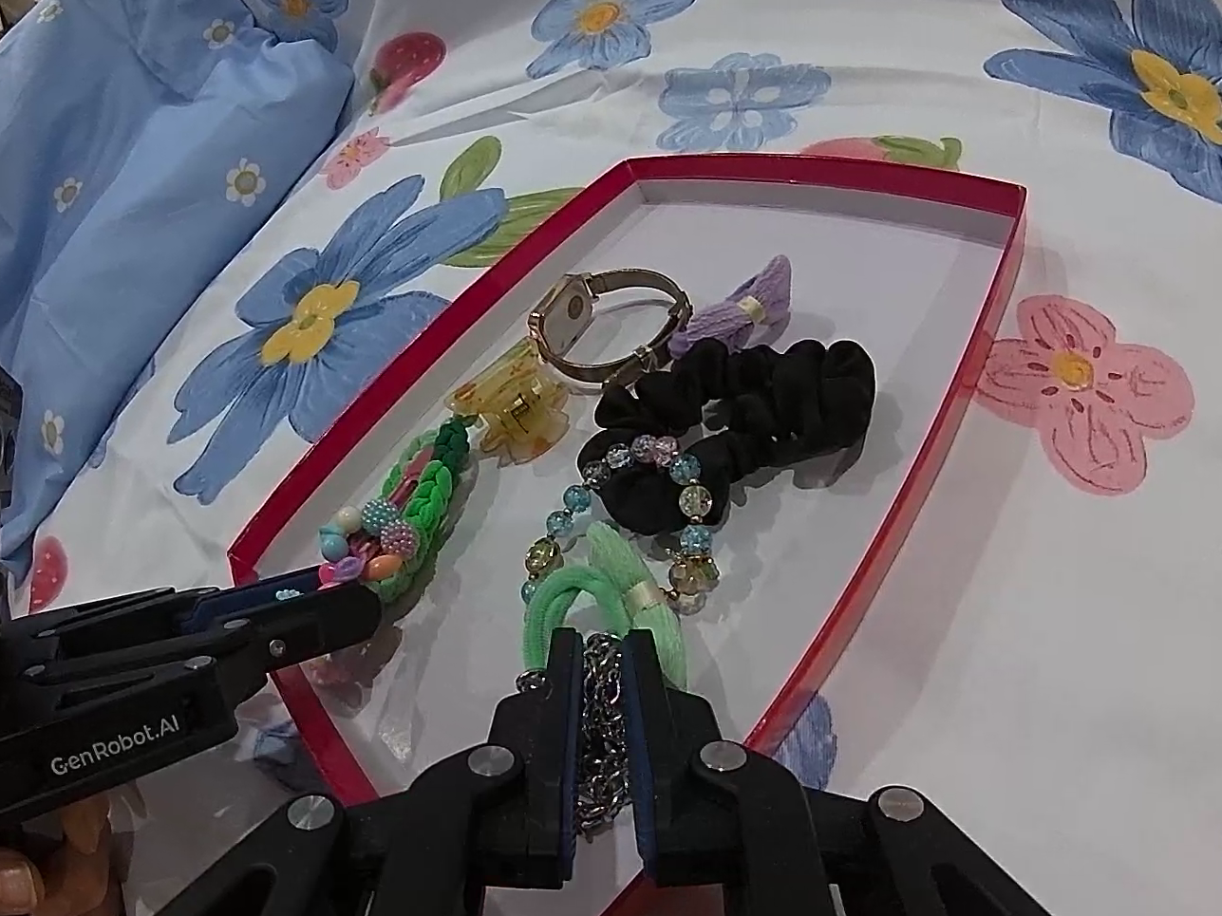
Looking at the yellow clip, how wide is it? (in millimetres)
34 millimeters
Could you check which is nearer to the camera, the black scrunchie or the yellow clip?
The black scrunchie
